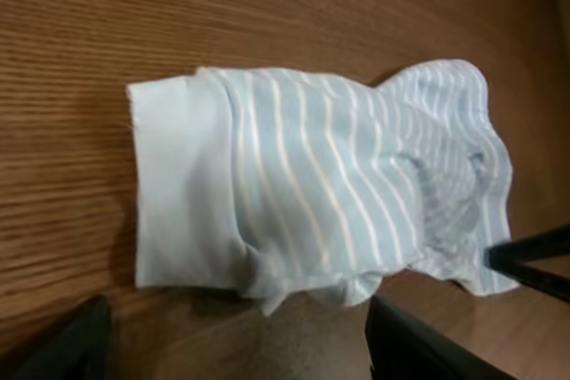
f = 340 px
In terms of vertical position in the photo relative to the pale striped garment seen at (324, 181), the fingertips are further down.
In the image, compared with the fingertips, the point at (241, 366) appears lower.
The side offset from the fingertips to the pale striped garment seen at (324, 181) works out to 3.0 centimetres to the right.
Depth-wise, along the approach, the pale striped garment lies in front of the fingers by 4.1 centimetres.
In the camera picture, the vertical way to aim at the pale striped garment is up.
